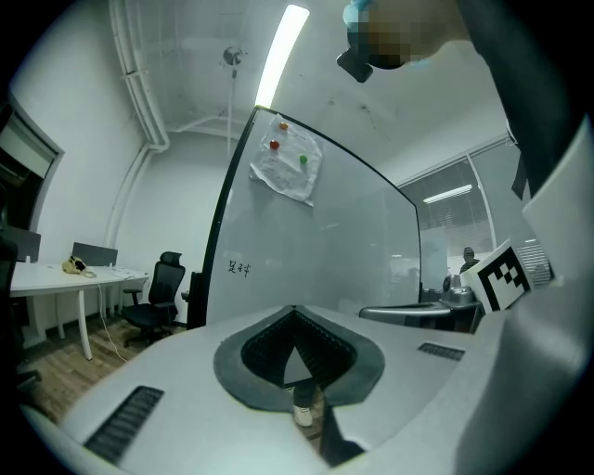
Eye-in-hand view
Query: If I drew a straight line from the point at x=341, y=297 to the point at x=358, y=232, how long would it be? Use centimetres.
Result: 24.2cm
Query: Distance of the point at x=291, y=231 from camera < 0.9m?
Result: Yep
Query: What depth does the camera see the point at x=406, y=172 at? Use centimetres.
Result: 151.0cm
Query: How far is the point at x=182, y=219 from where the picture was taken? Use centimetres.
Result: 176.1cm
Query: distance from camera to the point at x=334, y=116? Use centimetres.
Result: 184.7cm
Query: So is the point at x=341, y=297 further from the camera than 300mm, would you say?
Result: Yep
